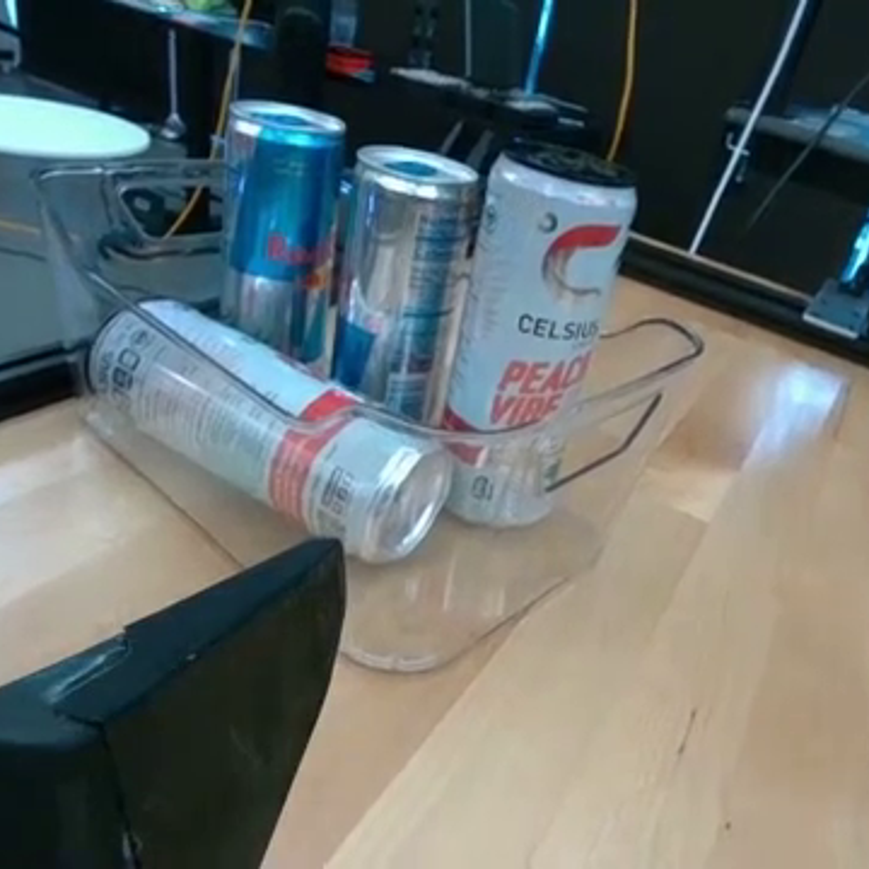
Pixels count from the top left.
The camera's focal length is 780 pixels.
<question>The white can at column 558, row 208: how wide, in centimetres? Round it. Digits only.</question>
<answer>5</answer>
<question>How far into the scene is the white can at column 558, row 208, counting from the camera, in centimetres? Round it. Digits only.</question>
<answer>27</answer>
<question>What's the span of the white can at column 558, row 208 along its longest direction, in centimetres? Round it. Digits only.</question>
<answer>16</answer>
